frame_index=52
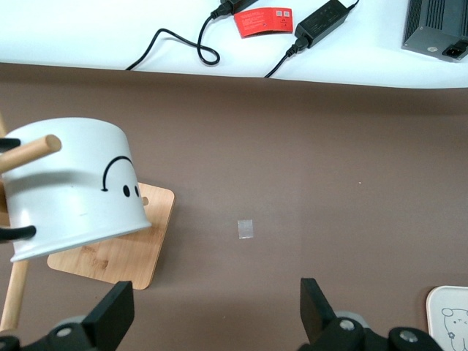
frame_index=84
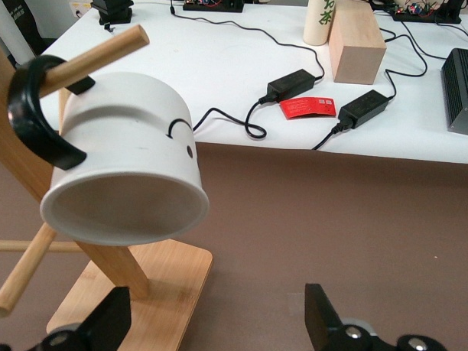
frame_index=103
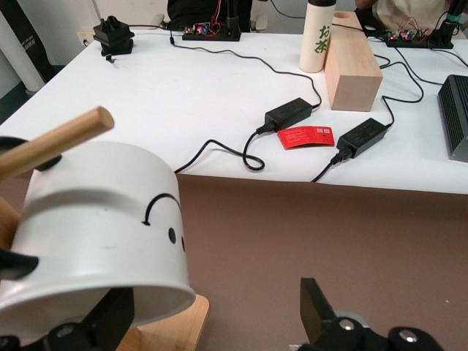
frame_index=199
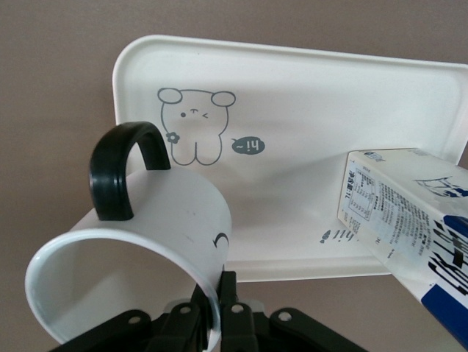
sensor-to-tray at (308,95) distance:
0.233 meters
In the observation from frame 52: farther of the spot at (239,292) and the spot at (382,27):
The spot at (382,27)
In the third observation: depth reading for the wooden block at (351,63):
0.651 meters
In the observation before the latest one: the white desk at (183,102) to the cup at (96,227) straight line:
0.628 meters
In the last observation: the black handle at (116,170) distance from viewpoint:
0.113 meters
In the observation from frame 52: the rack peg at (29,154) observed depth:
0.146 meters
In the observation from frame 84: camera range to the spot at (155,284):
0.386 meters
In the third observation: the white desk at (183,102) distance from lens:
0.715 meters
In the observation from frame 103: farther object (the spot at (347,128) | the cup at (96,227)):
The spot at (347,128)
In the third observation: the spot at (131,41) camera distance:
0.925 meters
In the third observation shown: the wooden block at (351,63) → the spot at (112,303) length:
0.696 meters
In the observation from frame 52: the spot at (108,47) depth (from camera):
0.548 meters
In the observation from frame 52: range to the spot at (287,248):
0.462 meters
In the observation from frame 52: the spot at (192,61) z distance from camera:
0.548 meters
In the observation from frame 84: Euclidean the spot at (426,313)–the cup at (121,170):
0.413 meters
